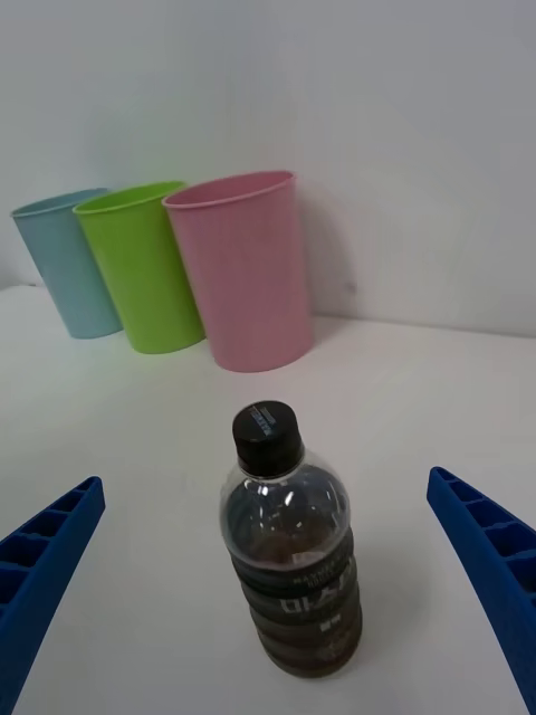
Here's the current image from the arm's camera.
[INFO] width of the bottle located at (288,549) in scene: 64 millimetres
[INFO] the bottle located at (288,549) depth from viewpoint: 205 millimetres
